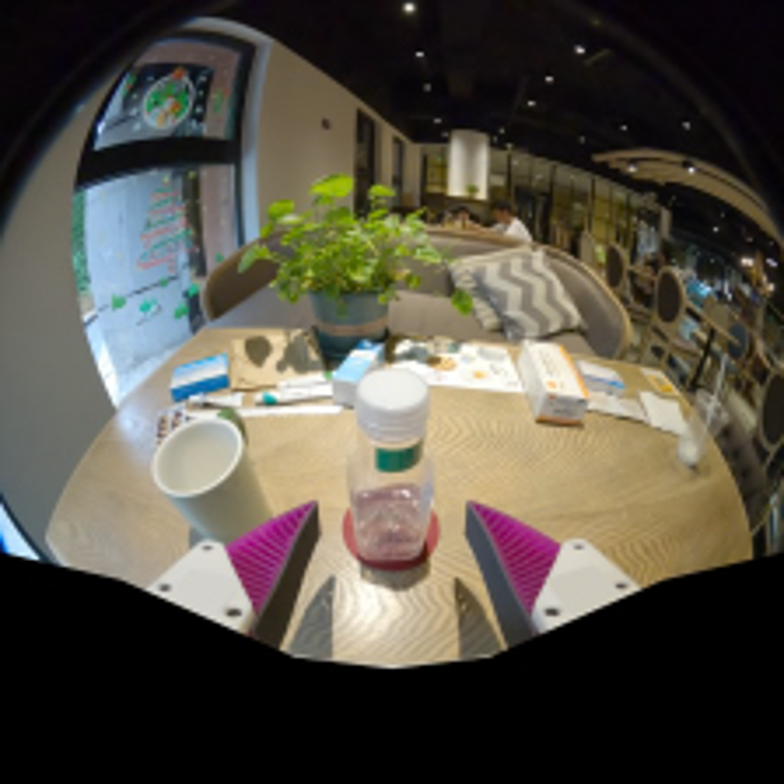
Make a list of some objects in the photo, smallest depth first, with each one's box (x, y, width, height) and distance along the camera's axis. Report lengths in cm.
- clear plastic bottle: [346, 368, 88, 196]; 17.1 cm
- white cup: [150, 420, 123, 122]; 24.4 cm
- white orange box: [518, 340, 70, 87]; 36.5 cm
- green potted plant: [238, 175, 210, 185]; 39.9 cm
- blue white box: [172, 354, 59, 48]; 41.5 cm
- white printed paper: [588, 392, 60, 32]; 42.5 cm
- blue white box: [332, 340, 53, 66]; 43.9 cm
- brown paper bag: [231, 329, 95, 63]; 44.9 cm
- blue white box: [578, 360, 48, 36]; 45.6 cm
- white printed paper: [392, 343, 133, 49]; 49.7 cm
- gray chevron pillow: [472, 252, 112, 88]; 110.9 cm
- gray sofa: [206, 231, 424, 126]; 124.5 cm
- white cylindrical lamp: [448, 130, 42, 70]; 364.5 cm

